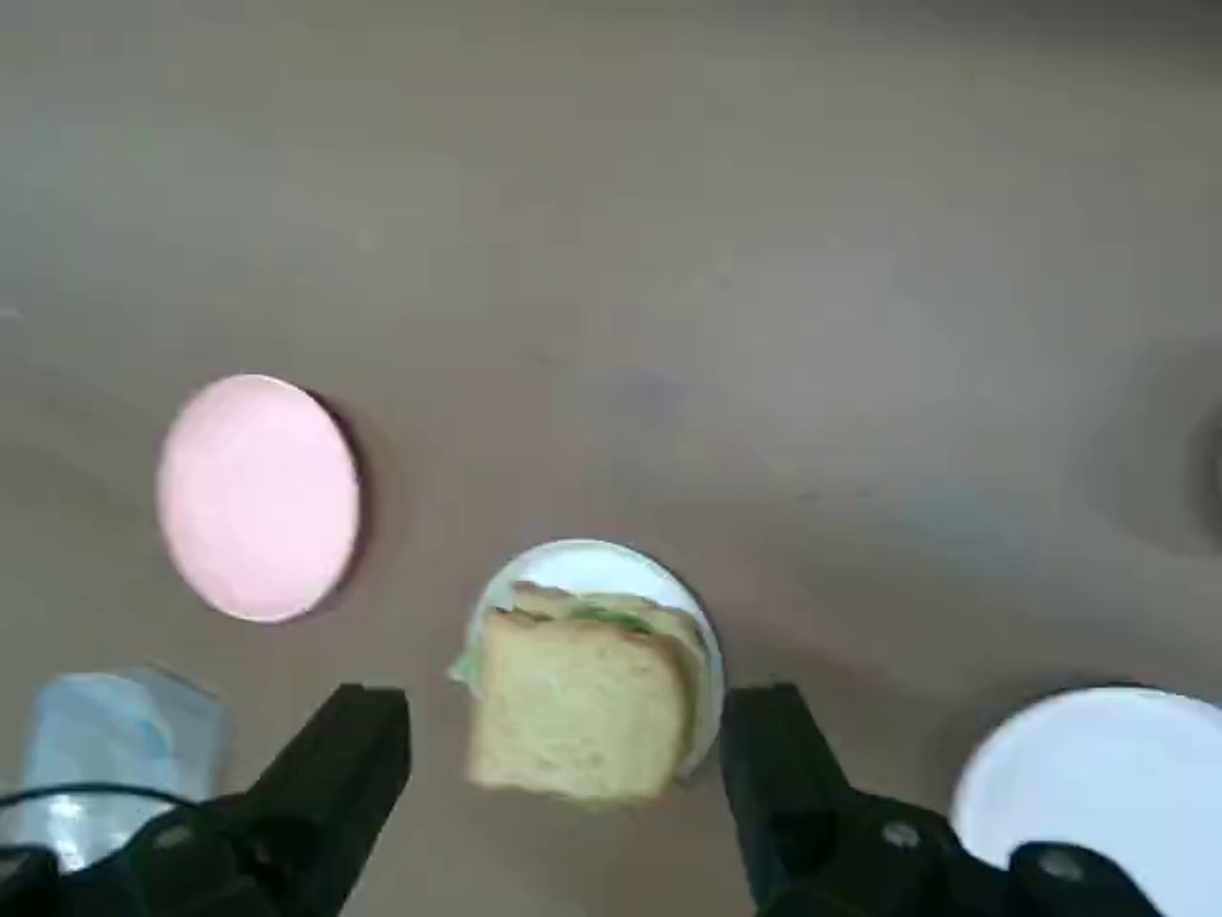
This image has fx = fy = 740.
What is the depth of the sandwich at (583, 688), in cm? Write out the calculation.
Real size: about 12.8 cm
Endpoints: (570, 799), (596, 594)
Apparent size = sqrt((596 - 570)^2 + (799 - 594)^2) = 207 px
Depth = focal length * real size / apparent size = 740 * 12.8 / 207 = 45.8 cm
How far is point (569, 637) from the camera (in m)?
0.467
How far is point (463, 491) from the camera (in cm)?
55.7
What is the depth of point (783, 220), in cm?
47.2
